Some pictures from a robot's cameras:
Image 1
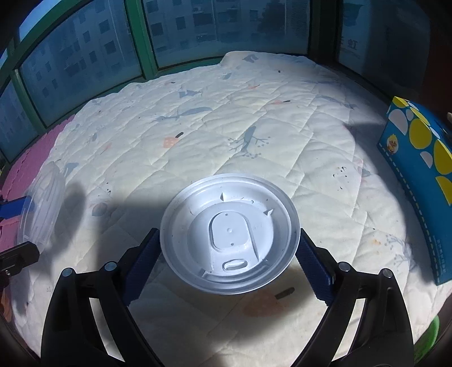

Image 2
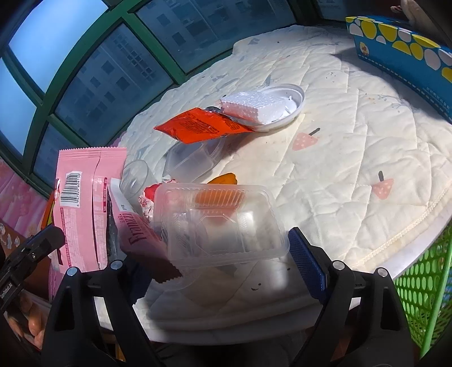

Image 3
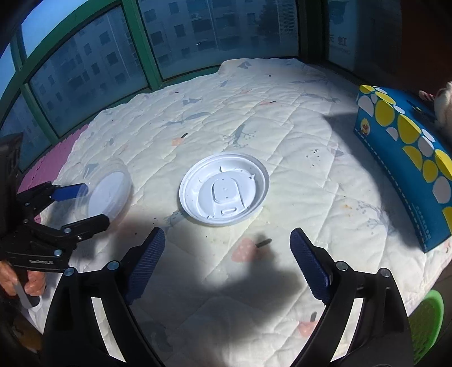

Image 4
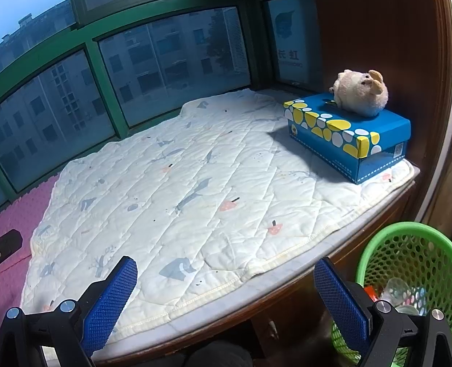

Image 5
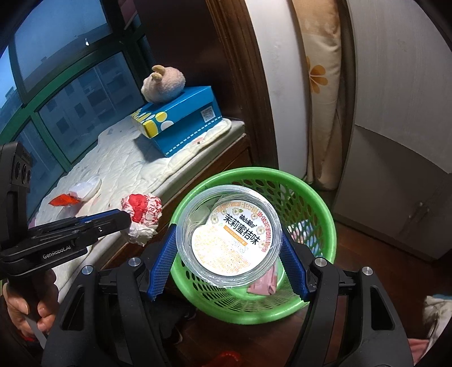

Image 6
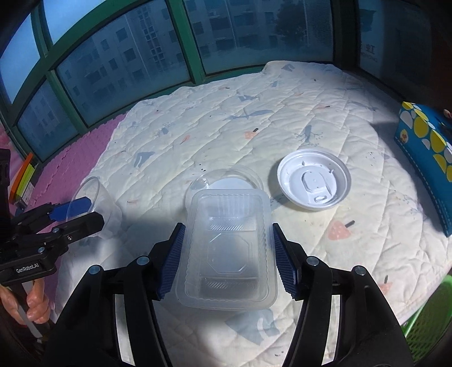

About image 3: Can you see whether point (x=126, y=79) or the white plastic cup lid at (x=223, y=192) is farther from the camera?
point (x=126, y=79)
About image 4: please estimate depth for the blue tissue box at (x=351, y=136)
0.288 metres
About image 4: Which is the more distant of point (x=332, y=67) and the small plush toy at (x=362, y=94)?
point (x=332, y=67)
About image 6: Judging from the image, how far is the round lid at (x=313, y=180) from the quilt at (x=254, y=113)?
0.202 metres
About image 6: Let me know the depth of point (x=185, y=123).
0.372 metres
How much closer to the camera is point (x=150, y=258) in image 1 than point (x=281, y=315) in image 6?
0.030 metres
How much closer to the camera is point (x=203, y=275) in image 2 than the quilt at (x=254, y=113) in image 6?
0.200 metres
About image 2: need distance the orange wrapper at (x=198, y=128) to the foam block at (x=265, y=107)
0.072 metres
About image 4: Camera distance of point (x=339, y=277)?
0.084 metres
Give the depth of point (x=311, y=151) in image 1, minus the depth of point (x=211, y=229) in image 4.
-0.144 metres
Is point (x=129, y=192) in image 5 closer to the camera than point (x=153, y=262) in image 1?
no
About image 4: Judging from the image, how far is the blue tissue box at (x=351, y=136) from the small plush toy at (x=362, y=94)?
0.082 metres
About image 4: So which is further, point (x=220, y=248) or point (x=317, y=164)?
point (x=317, y=164)
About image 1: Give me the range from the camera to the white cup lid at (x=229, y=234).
0.115 metres
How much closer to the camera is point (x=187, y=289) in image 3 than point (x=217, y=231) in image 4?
0.188 metres
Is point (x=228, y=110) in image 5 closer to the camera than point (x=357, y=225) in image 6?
no
